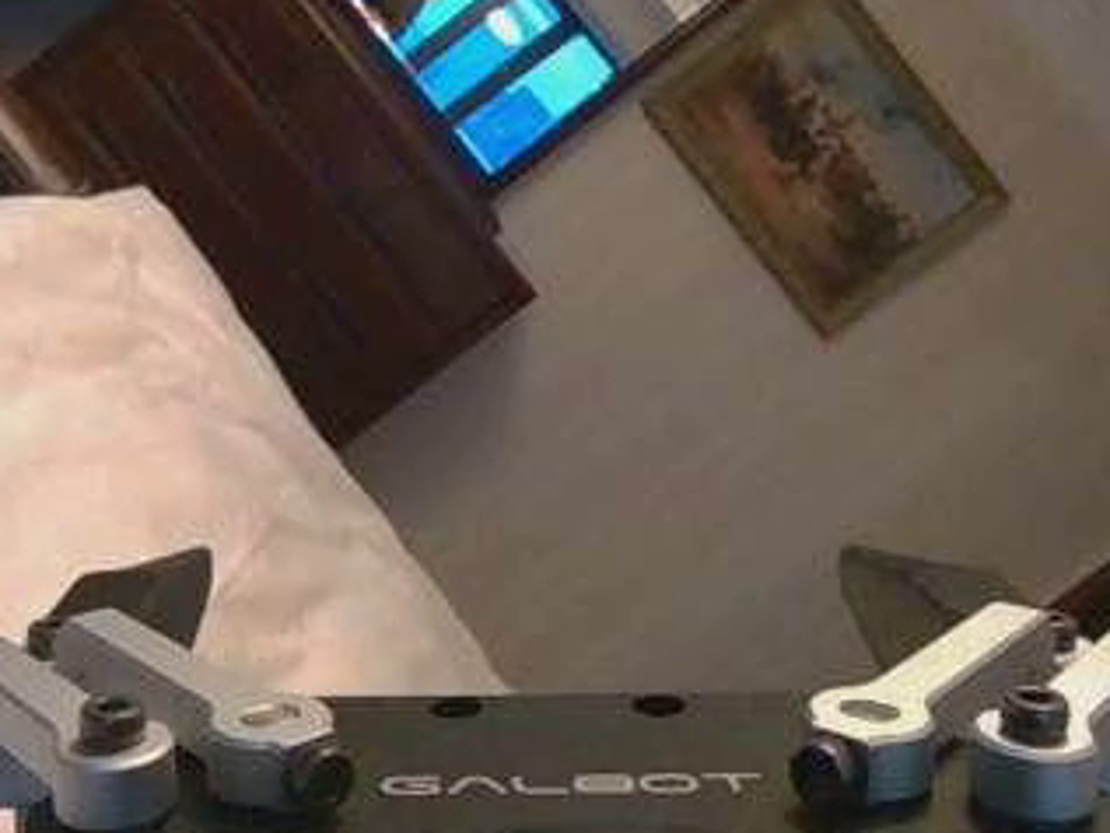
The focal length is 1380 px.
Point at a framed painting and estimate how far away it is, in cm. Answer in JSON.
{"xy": [803, 120], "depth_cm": 359.4}
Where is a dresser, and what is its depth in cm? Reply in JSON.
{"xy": [218, 92], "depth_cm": 313.0}
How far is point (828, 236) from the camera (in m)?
3.621
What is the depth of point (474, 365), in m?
3.669
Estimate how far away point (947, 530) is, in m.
3.682
